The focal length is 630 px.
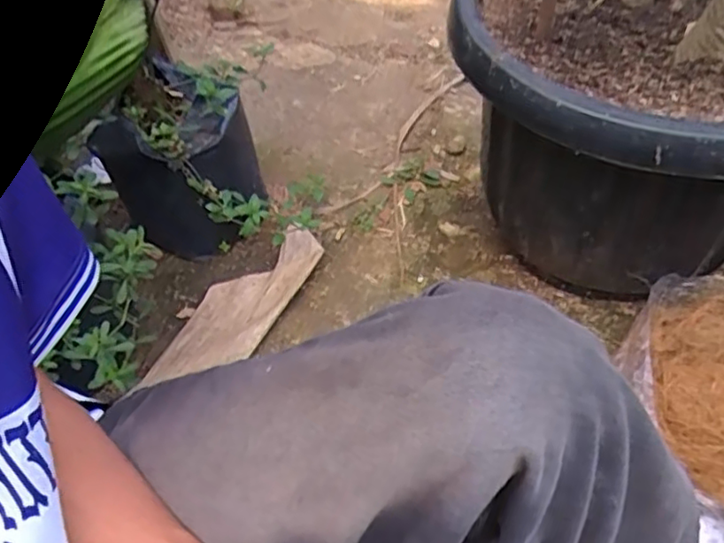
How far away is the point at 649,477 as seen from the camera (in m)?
0.399

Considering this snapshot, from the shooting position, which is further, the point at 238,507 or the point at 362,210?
the point at 362,210

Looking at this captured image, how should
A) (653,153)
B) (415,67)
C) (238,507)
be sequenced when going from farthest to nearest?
(415,67)
(653,153)
(238,507)

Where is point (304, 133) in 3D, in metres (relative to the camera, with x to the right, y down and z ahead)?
(-0.110, -0.262, 1.188)

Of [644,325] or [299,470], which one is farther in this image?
[644,325]

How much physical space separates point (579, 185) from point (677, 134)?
171 mm

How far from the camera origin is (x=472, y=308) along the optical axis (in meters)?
0.281

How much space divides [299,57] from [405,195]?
1.679 feet

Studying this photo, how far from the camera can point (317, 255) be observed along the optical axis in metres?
0.932

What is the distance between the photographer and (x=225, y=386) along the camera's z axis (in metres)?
0.356

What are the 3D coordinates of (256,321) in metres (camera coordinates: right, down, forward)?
(-0.145, 0.068, 0.856)

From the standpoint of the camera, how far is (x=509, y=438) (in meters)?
0.257

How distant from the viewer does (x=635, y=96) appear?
59.7cm

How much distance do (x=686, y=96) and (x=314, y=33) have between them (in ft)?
3.341

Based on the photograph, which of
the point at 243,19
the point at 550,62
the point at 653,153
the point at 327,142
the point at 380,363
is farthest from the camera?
the point at 243,19

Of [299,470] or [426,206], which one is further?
[426,206]

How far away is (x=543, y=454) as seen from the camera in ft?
0.870

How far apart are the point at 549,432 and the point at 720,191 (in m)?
0.472

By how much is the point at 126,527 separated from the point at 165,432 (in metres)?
0.057

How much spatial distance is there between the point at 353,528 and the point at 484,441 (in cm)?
9.4

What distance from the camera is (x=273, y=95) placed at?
126.4 cm

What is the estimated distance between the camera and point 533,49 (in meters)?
0.681

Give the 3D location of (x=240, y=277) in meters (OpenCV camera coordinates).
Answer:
(-0.184, 0.009, 0.943)
